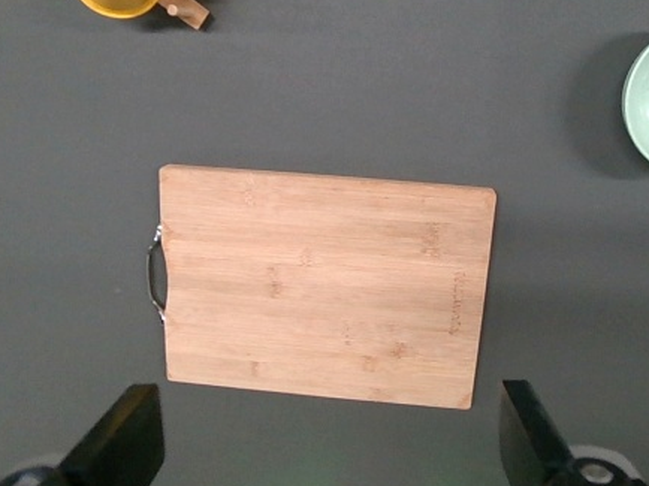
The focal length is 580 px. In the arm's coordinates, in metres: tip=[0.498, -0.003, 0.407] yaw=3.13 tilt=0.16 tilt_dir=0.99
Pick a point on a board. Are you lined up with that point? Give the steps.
Board: at (316, 284)
Spot straight below the gripper: (394, 171)
Gap right in the picture: about -0.081 m
Gap up in the picture: about -0.114 m
Picture right, in the arm's axes = (cos(yaw), sin(yaw)) = (cos(3.13), sin(3.13)) = (-1.000, 0.012)
Picture up, in the arm's axes = (-sin(yaw), cos(yaw)) = (-0.012, -1.000)
Move = gap right * picture right + gap up * picture up = -0.081 * (-1.000, 0.012) + (-0.114) * (-0.012, -1.000) = (0.082, 0.113) m
Target = tip + move = (0.498, -0.003) + (0.082, 0.113) = (0.580, 0.110) m
Distance to move = sqrt(0.082^2 + 0.113^2) = 0.140 m
Lined up (within 0.02 m)? 0.140 >= 0.02, so no
